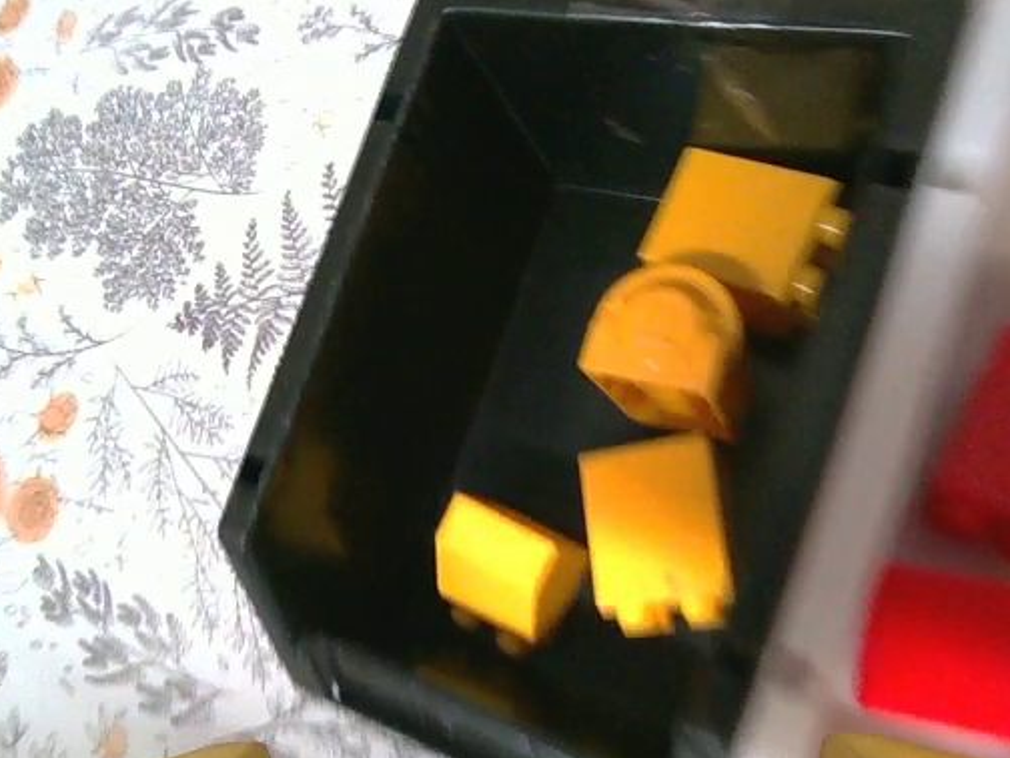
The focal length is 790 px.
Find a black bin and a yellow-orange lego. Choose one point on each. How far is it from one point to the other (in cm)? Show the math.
Black bin: at (538, 117), depth ≈ 20.2 cm
Yellow-orange lego: at (654, 508), depth ≈ 18.7 cm
Offset across the image ≈ 10.4 cm
Depth offset = 20.2 - 18.7 = 1.5 cm
Straight-line distance = √(offset across the image² + depth offset²) = √(10.4² + 1.5²) = 10.5 cm
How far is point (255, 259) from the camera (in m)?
0.293
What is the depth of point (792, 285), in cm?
18.6
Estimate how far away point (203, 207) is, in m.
0.308
